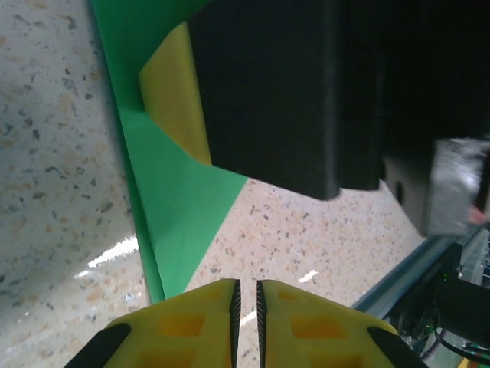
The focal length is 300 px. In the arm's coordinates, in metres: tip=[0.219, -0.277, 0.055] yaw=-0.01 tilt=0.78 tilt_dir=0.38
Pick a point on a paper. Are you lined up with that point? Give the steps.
Paper: pixel (180, 207)
Where the gripper would land if lowered straight down: (177, 248)
Offset right in the image: about 0.003 m
Offset up in the image: about 0.018 m
Image right, in the arm's axes = (cos(yaw), sin(yaw)) = (cos(-0.01), sin(-0.01)) = (1.000, -0.010)
Image up, in the arm's axes = (-sin(yaw), cos(yaw)) = (0.010, 1.000)
Move = offset right * image right + offset up * image up = 0.003 * (1.000, -0.010) + 0.018 * (0.010, 1.000) = (0.003, 0.018) m
Goal = tip + move = (0.219, -0.277) + (0.003, 0.018) = (0.222, -0.259) m
Length of the move = sqrt(0.003^2 + 0.018^2) = 0.018 m
Lined up (within 0.02 m)? 0.018 < 0.02, so yes
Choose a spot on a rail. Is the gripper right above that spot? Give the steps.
Rail: pixel (413, 276)
Where the gripper would land if lowered straight down: (177, 248)
Offset right in the image: about 0.288 m
Offset up in the image: about -0.117 m
Image right, in the arm's axes = (cos(yaw), sin(yaw)) = (cos(-0.01), sin(-0.01)) = (1.000, -0.010)
Image up, in the arm's axes = (-sin(yaw), cos(yaw)) = (0.010, 1.000)
Move = offset right * image right + offset up * image up = 0.288 * (1.000, -0.010) + (-0.117) * (0.010, 1.000) = (0.287, -0.120) m
Goal = tip + move = (0.219, -0.277) + (0.287, -0.120) = (0.506, -0.397) m
Length of the move = sqrt(0.287^2 + (-0.120)^2) = 0.311 m
Lined up (within 0.02 m)? 0.311 >= 0.02, so no
